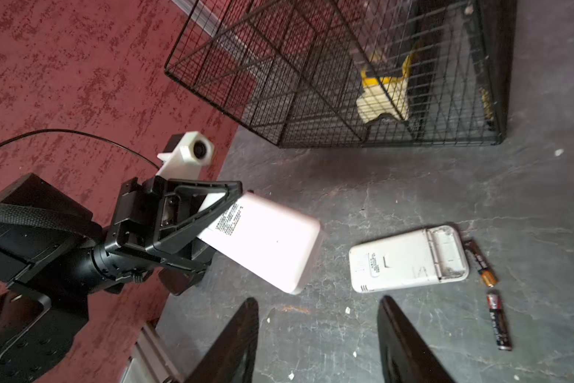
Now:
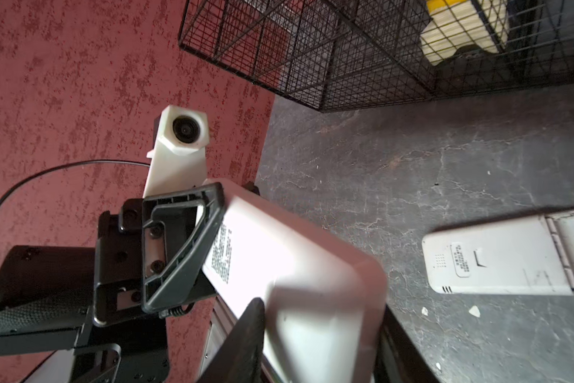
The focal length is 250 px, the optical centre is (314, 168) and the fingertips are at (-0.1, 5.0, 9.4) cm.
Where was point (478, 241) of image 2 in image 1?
[386, 249]
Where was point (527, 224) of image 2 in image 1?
[415, 235]
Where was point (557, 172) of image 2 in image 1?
[435, 202]
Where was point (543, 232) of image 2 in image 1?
[424, 240]
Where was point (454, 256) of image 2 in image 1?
[370, 262]
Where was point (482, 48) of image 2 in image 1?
[394, 115]
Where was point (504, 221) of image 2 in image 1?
[403, 234]
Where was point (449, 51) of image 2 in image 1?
[373, 115]
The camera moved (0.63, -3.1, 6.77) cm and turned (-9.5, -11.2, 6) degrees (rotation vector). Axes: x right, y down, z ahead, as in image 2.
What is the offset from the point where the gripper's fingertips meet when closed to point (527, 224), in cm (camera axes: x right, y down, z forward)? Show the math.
Same point in image 1: (415, 235)
Lens distortion: small
With the camera's turn undone = (415, 235) rotated by (9.5, 11.2, -6) degrees = (479, 182)
Parallax in x = 479 - 527 = -48 px
Pixels from centre = 479 - 314 = 165 px
Depth = (focal length * move right - pixels from centre * move ahead) / parallax = (250 * 0.63 - 165 * 6.77) / (-48) = (157.5 - 1117.05) / (-48) = -959.55 / (-48) = 20.0 cm
Right of the camera ≈ 17.1 cm
Down from the camera ≈ 4.2 cm
From the fingertips = (right, down, depth) - fingertips = (17.1, 4.2, 20.0) - (-0.1, 5.0, 9.4) = (17.2, -0.8, 10.6) cm
Between the fingers? no
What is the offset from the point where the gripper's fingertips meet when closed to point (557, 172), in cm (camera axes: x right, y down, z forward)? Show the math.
Same point in image 1: (435, 202)
Lens distortion: small
With the camera's turn undone = (435, 202) rotated by (9.5, 11.2, -6) degrees = (503, 145)
Parallax in x = 503 - 557 = -54 px
Pixels from centre = 503 - 314 = 189 px
Depth = (focal length * move right - pixels from centre * move ahead) / parallax = (250 * 0.63 - 189 * 6.77) / (-54) = (157.5 - 1279.53) / (-54) = -1122.03 / (-54) = 20.8 cm
Right of the camera ≈ 20.4 cm
Down from the camera ≈ 0.3 cm
From the fingertips = (right, down, depth) - fingertips = (20.4, 0.3, 20.8) - (-0.1, 5.0, 9.4) = (20.5, -4.7, 11.4) cm
Between the fingers? no
